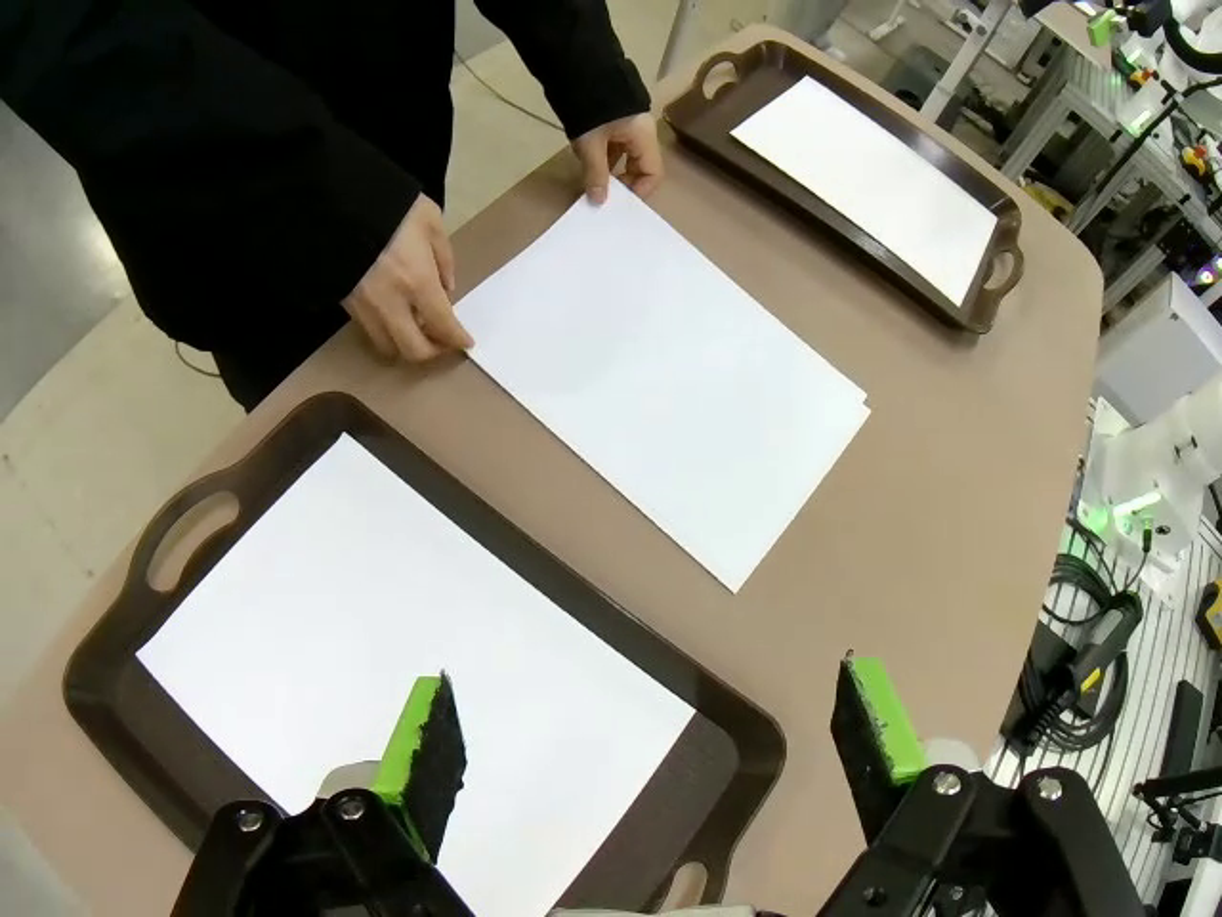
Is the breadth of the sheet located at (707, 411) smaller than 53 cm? Yes.
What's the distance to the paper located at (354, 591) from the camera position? 40.5 cm.
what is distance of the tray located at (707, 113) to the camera 66.6 cm.
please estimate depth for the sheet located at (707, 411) 51.8 cm.
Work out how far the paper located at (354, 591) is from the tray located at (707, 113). 58.5 cm.
